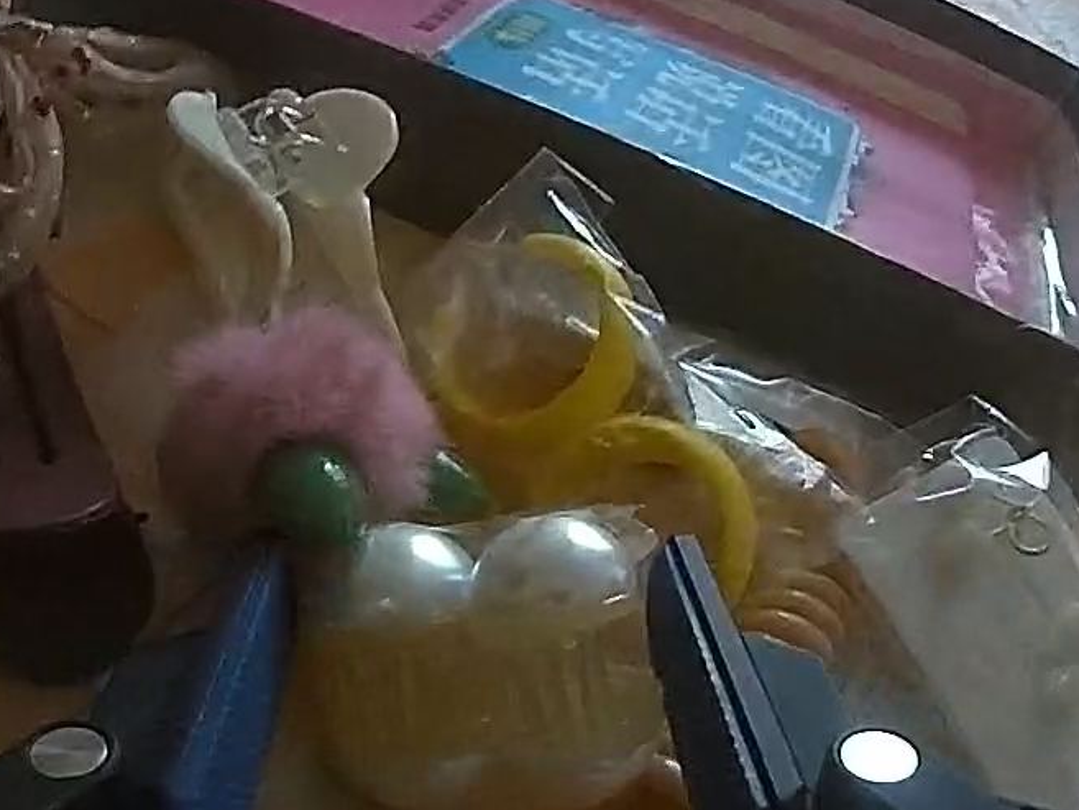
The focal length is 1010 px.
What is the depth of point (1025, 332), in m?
0.170
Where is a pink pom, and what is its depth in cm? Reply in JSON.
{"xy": [303, 378], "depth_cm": 12.6}
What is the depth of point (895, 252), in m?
0.254
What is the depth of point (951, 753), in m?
0.126
